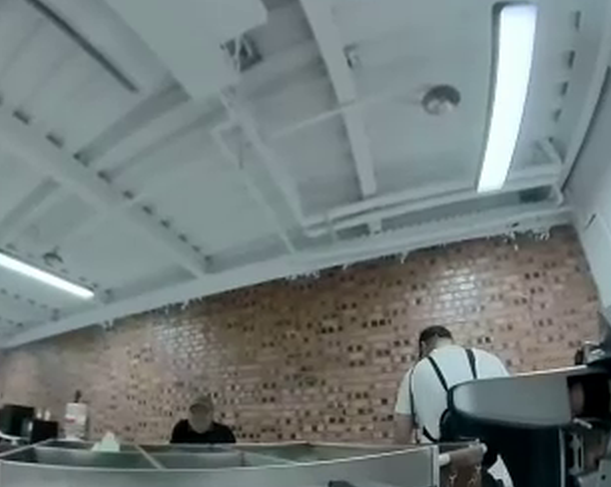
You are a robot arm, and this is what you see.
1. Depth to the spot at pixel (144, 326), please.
Around 3.165 metres.
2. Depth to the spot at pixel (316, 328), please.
Around 2.584 metres.
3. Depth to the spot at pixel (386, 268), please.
Around 2.730 metres.
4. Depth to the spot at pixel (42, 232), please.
Around 2.384 metres.
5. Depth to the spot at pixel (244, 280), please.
Around 3.034 metres.
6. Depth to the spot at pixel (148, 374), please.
Around 2.786 metres.
